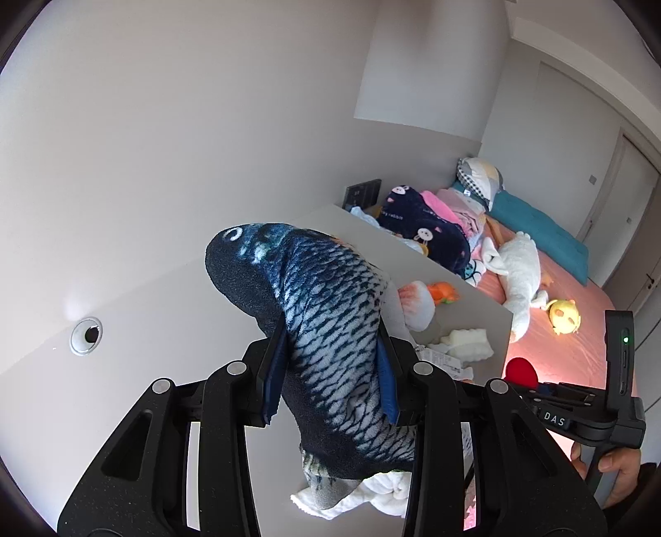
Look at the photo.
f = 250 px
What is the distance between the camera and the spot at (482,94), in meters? 1.373 m.
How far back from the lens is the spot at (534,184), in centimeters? 206.5 cm.
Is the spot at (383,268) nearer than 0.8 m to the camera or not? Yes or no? Yes.
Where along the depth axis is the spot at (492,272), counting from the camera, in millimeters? 1045 mm.
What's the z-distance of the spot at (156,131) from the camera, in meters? 0.227 m.
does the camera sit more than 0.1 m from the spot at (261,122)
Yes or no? Yes.
